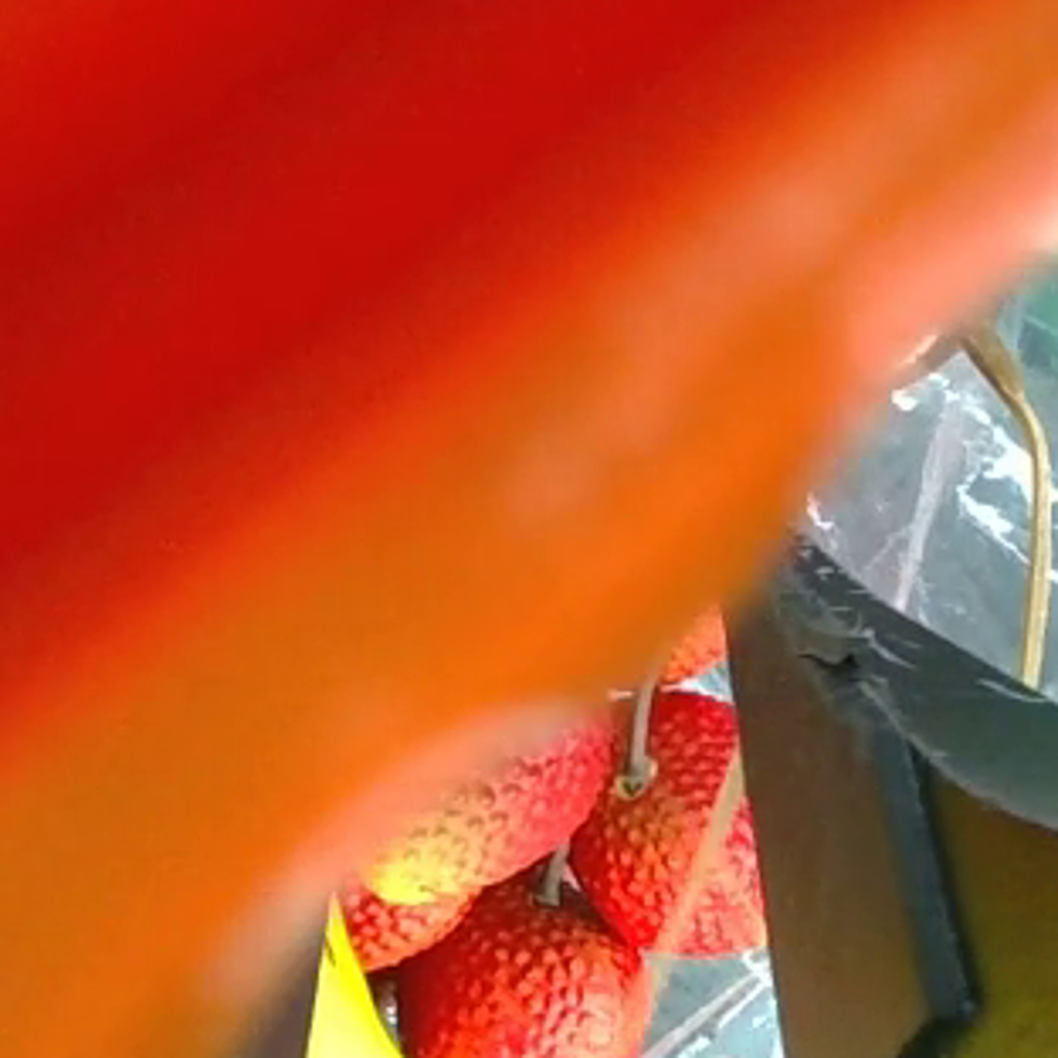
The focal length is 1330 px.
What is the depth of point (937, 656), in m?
0.10
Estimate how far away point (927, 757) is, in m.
0.08
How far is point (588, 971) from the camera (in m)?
0.24
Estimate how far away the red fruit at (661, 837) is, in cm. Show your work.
Actual size ≈ 4.2 cm
Endpoints: (648, 722), (675, 951)
Apparent size = √((675 - 648)² + (951 - 722)²) = 231 px
Distance = focal length · actual size / apparent size = 1330 · 4.2 / 231 = 24.2 cm
